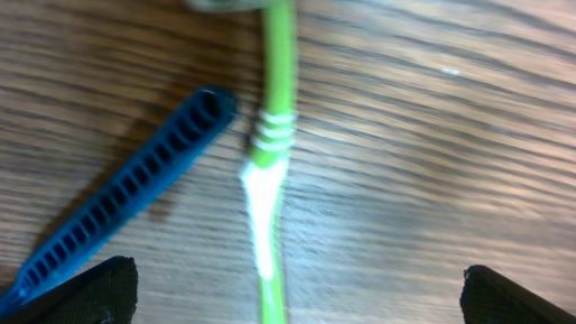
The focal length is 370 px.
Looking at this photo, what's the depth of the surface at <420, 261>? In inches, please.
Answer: The surface at <420, 261> sits about 4.7 inches away.
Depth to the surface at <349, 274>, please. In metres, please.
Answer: The camera is 0.122 metres from the surface at <349, 274>.
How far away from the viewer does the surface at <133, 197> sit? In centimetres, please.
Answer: Maybe 9.6 centimetres.
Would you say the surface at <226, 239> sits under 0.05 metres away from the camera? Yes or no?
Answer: no
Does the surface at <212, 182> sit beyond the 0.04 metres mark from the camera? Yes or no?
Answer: yes
